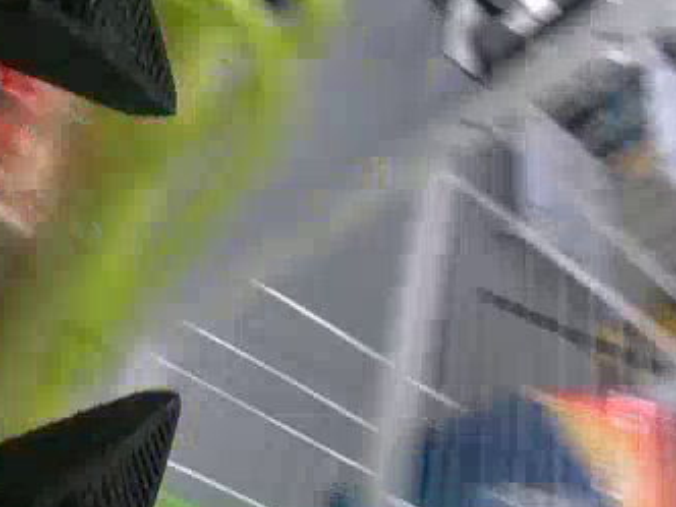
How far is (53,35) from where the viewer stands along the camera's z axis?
13.0 centimetres

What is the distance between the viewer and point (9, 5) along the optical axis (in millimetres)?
119

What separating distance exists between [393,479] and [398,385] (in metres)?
0.035

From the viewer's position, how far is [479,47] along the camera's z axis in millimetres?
2569

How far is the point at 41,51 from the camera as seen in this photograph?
13.5 cm

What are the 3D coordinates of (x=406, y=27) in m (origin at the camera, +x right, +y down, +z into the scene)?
(0.201, -0.660, 2.336)

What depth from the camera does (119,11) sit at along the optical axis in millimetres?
137

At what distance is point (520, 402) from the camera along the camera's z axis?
0.425 meters

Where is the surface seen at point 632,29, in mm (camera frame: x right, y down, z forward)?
(118, -91, 309)

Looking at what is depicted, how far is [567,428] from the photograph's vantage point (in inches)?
16.18

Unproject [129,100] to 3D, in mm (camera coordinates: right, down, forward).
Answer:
(-38, -29, 157)

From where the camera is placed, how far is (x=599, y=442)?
409 mm

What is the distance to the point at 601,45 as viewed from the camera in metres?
0.320
